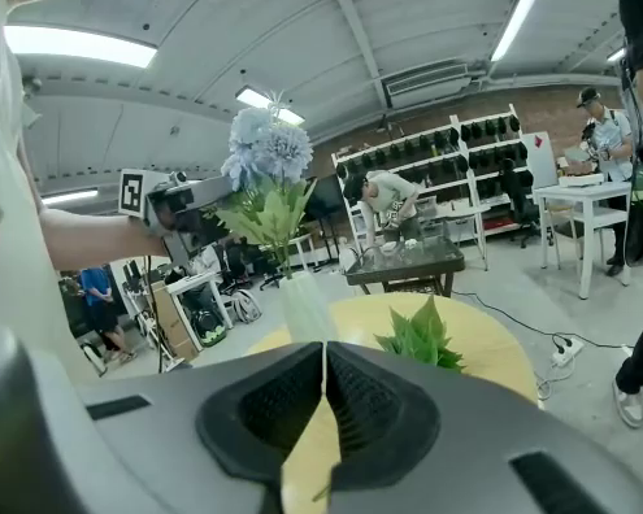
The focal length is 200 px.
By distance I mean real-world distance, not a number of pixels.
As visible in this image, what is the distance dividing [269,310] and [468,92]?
15.811 ft

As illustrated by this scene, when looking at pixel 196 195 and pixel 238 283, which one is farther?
pixel 238 283

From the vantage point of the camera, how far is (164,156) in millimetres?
2698

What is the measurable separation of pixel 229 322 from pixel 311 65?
3.405 m

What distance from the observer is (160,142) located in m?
2.258

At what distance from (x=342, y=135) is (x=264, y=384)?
424.8 centimetres

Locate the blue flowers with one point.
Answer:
[265, 147]

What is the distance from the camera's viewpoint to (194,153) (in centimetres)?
308.4

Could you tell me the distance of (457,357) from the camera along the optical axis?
240 mm

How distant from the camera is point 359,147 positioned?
325.4cm

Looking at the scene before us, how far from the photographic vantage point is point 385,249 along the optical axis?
1397 mm

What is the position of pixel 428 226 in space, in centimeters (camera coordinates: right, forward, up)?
(171.8, 289.5, 48.4)

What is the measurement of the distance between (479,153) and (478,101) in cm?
126.9

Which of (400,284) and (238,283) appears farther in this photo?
(238,283)

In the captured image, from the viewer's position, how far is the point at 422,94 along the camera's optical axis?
2.412 m

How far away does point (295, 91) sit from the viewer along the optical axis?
2.282 metres

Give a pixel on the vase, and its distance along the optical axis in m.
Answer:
[302,308], 0.261 m

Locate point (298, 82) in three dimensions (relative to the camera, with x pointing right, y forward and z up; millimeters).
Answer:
(-338, 2092, 2351)

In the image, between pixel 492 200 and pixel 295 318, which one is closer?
pixel 295 318
